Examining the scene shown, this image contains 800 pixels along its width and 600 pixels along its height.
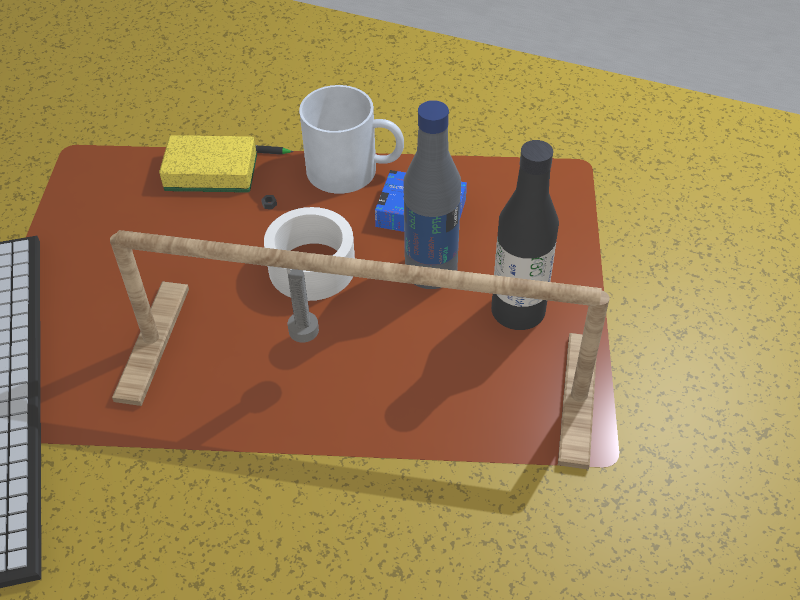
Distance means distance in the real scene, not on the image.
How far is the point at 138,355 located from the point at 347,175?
333 millimetres

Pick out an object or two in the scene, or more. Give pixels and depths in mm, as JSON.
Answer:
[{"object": "bottle", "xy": [432, 195], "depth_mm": 1030}, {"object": "mug", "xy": [344, 149], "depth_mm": 1187}]

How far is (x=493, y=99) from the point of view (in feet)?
4.44

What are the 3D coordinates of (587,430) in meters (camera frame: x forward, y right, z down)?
(1.001, 0.185, 0.129)

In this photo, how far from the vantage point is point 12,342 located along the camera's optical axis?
108.0 centimetres

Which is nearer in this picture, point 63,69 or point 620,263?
point 620,263

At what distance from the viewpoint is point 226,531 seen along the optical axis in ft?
3.12

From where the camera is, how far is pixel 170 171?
1222 mm

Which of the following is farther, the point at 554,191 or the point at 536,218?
the point at 554,191

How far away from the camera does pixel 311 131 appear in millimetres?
1178

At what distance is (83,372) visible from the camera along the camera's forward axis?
1.07 metres

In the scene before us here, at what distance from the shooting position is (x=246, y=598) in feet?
2.98

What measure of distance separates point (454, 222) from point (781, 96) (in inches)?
63.65

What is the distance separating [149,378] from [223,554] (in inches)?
8.52

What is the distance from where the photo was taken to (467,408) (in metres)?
1.03

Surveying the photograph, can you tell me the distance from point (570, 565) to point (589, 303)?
0.24 m

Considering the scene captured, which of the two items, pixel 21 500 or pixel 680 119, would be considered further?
pixel 680 119

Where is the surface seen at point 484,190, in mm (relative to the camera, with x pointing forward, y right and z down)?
(1240, 103, -134)
